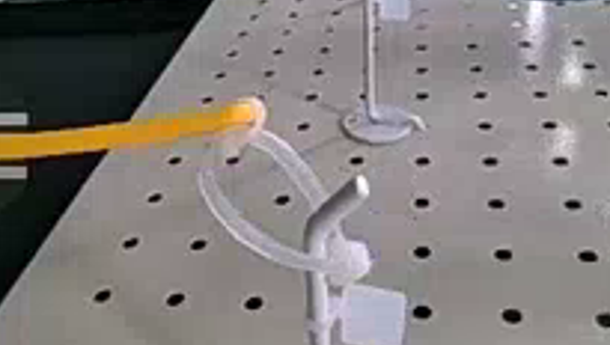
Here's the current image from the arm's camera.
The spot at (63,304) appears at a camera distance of 236 mm.
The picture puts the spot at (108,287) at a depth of 242 mm.
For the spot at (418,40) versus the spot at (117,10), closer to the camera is the spot at (418,40).
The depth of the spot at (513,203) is 257 mm.
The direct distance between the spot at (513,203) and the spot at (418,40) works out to 161 mm.
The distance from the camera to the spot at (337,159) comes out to 294 mm.
